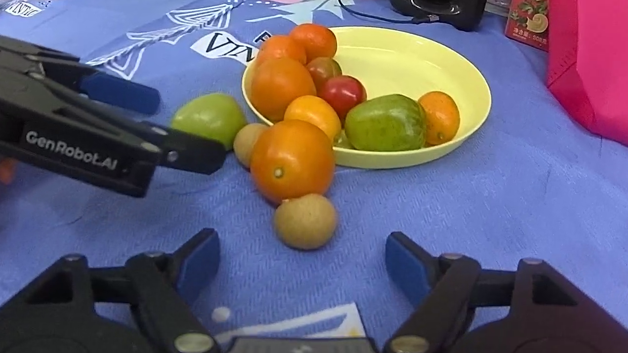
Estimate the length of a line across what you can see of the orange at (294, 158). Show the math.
Physical span: about 4.0 cm
Endpoints: (250, 168), (333, 151)
Span in pixels = sqrt((333 - 250)^2 + (168 - 151)^2) = 85 px
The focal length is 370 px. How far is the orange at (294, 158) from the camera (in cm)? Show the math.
Depth = focal length * physical span / span in pixels = 370 * 4.0 / 85 = 17.4 cm
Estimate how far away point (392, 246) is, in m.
0.127
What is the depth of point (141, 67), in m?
0.298
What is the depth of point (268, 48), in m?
0.266
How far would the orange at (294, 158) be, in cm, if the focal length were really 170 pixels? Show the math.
Depth = focal length * physical span / span in pixels = 170 * 4.0 / 85 = 8.0 cm
